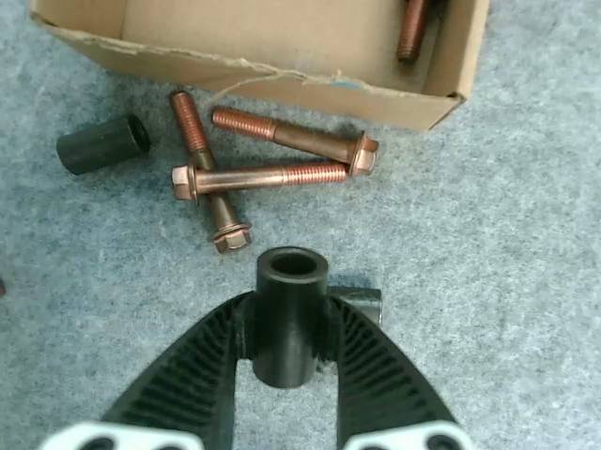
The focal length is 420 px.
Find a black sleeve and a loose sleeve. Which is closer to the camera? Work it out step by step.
Black sleeve: at (286, 338), depth ≈ 11.0 cm
Loose sleeve: at (101, 143), depth ≈ 18.5 cm
Compare the depths: 11.0 < 18.5
Closer: black sleeve
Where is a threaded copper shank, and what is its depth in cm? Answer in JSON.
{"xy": [410, 27], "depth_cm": 18.6}
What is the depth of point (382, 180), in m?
0.195
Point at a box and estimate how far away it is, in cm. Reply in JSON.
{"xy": [281, 84], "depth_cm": 16.1}
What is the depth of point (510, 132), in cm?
19.4
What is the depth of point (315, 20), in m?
0.195
